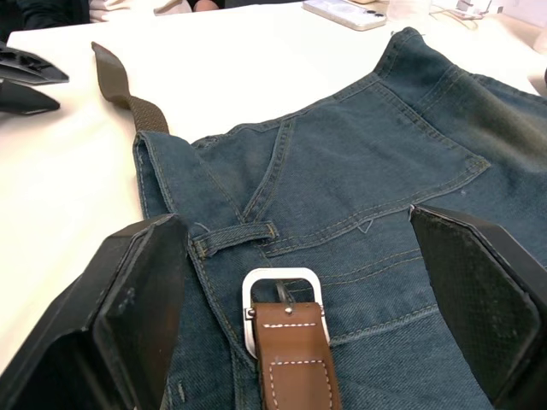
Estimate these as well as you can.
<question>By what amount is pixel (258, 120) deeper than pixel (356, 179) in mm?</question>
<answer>68</answer>
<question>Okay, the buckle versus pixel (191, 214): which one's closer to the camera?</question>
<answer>buckle</answer>
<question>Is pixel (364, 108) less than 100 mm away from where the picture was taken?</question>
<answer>Nope</answer>
